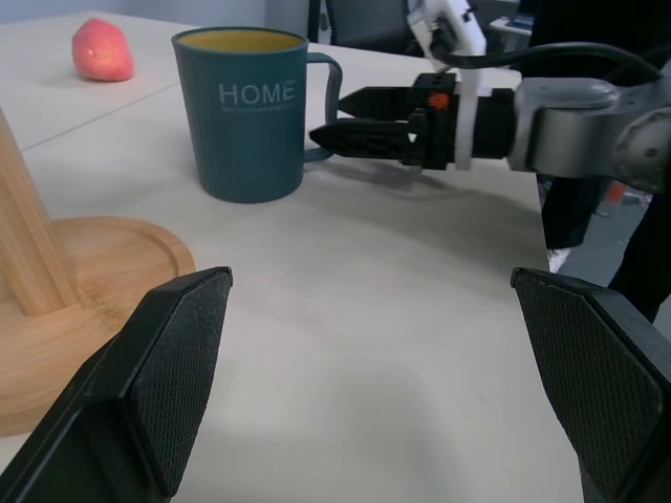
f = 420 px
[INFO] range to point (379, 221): 0.27 metres
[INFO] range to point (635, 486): 0.06 metres
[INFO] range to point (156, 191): 0.28 metres
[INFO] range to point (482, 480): 0.14 metres
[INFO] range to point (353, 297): 0.21 metres
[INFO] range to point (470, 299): 0.22 metres
